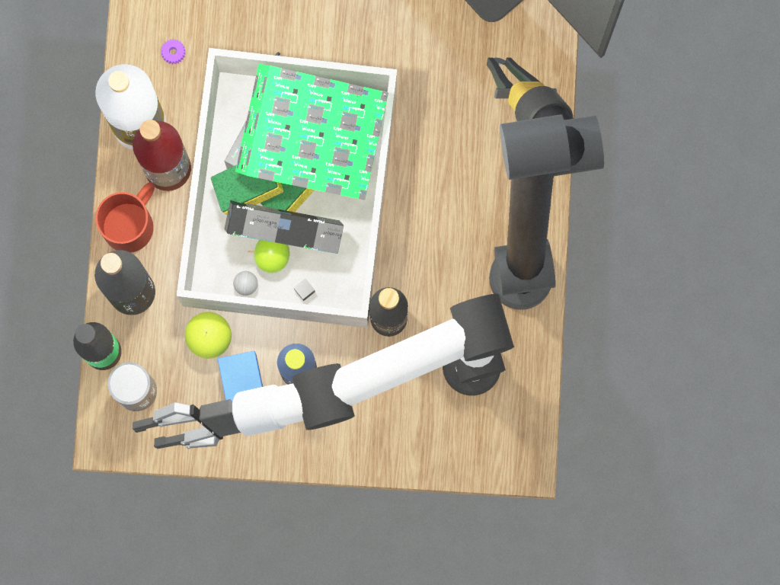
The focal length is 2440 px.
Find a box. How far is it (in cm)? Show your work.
Pixel: (311, 132)
Edges: (247, 118), (376, 146)
Span in pixels = √((376 - 247)² + (146 - 118)²) = 132 px
Actual span ≈ 21.0 cm
Distance = focal length × actual span / span in pixels = 2440 × 21.0 / 132 = 388.2 cm
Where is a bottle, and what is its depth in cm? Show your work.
Pixel: (161, 155)
Edges: (140, 165), (183, 144)
Span in pixels = √((183 - 140)² + (165 - 144)²) = 48 px
Actual span ≈ 7.3 cm
Distance = focal length × actual span / span in pixels = 2440 × 7.3 / 48 = 371.1 cm
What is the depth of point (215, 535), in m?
4.641
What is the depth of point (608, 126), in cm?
475.4
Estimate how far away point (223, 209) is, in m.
3.858
